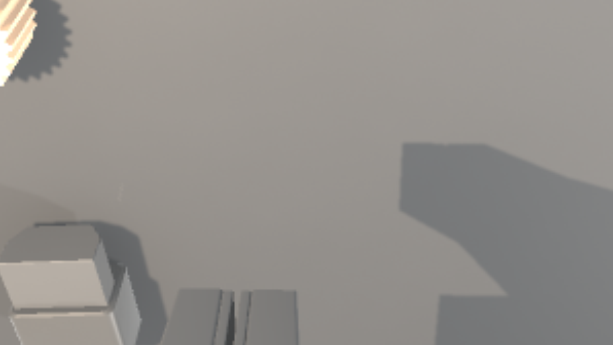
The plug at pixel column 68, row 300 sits 0.207 metres from the camera.
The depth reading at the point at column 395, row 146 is 0.194 metres.
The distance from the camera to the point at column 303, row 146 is 0.195 metres.
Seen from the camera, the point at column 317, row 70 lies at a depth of 0.182 metres.
